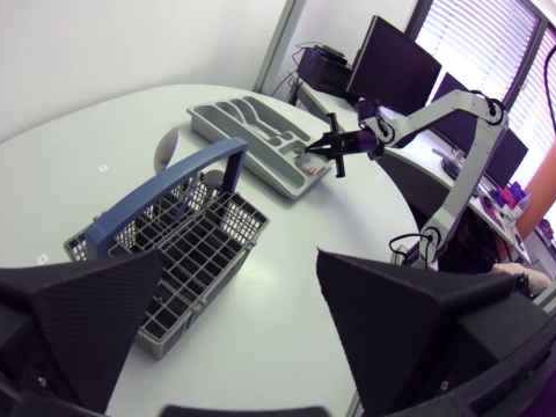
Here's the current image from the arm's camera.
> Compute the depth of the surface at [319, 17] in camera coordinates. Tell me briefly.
It's about 158 cm away.
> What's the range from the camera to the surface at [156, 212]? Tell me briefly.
It's 30 cm away.
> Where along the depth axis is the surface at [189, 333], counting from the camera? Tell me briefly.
About 32 cm.
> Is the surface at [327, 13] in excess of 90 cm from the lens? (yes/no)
yes
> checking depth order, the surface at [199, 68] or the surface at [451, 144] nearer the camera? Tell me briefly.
I'd say the surface at [199, 68].
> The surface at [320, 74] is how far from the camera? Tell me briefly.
130 cm or so.
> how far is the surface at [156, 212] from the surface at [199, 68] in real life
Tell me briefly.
Approximately 86 cm.
